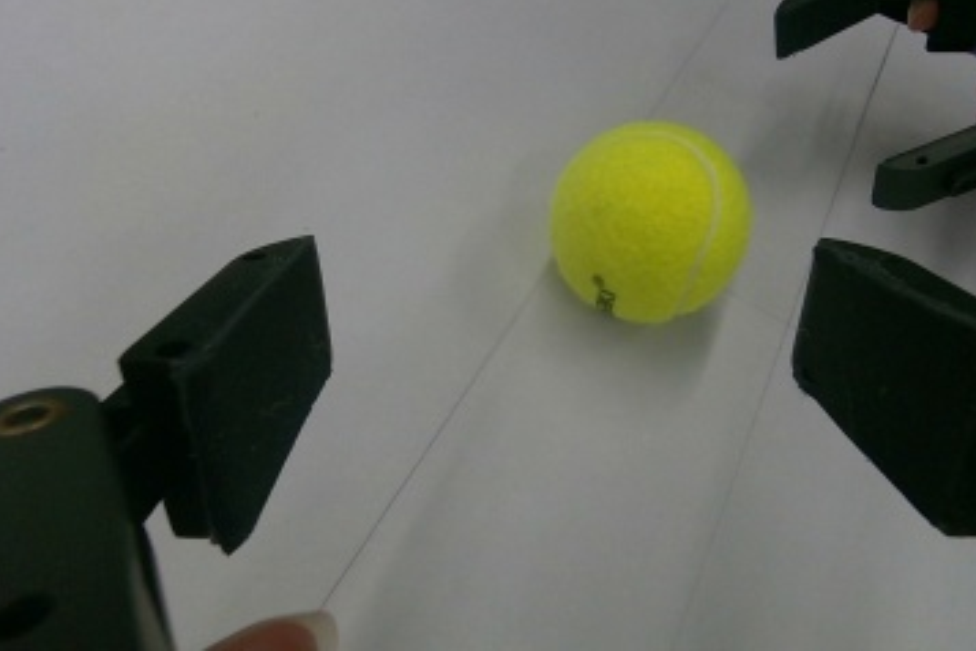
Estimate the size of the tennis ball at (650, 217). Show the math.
Real size ≈ 6.3 cm
Edge pixels: (650, 121), (650, 321)
Size in pixels = 321 - 121 = 200 px
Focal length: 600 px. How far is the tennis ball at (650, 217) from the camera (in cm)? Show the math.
Depth = focal length × real size / size in pixels = 600 × 6.3 / 200 = 18.9 cm
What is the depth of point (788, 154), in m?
0.289
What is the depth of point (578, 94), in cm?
28.1
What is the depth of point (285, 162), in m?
0.230
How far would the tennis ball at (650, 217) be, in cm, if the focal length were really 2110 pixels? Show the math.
Depth = focal length × real size / size in pixels = 2110 × 6.3 / 200 = 66.5 cm
